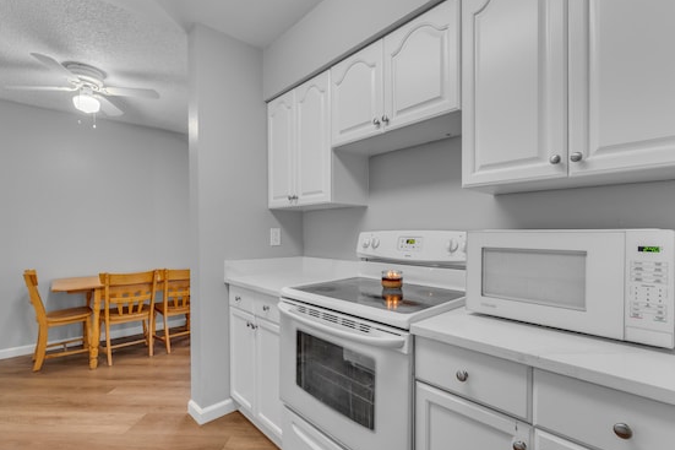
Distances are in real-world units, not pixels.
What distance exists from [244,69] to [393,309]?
6.55 ft

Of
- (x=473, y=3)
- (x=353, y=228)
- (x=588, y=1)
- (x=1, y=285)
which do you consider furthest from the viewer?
(x=1, y=285)

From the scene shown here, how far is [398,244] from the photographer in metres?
1.85

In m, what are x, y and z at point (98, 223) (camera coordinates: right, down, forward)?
(-2.69, -0.01, 3.85)

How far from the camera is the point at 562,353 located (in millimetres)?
850

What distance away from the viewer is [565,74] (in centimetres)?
106

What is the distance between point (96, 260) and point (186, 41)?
9.06ft

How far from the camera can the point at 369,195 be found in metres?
2.14

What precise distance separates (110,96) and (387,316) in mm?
3383

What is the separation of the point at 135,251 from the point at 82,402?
200 centimetres

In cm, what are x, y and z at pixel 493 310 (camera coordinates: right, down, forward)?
(54, 30, 117)

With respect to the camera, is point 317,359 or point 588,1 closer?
point 588,1

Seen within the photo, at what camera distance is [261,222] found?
2433mm

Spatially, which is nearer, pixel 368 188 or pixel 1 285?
pixel 368 188

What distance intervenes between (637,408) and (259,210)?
215cm

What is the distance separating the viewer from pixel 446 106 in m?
1.38

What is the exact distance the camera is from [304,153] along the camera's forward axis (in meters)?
2.13

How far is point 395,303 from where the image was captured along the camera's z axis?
1.35m

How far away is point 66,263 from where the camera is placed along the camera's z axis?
365cm

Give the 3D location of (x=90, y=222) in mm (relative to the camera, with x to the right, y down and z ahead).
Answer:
(-2742, -27, 3790)

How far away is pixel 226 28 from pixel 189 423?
2.55 metres

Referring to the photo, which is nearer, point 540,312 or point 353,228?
point 540,312

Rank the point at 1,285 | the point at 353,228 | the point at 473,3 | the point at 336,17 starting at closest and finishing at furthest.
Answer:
the point at 473,3, the point at 336,17, the point at 353,228, the point at 1,285
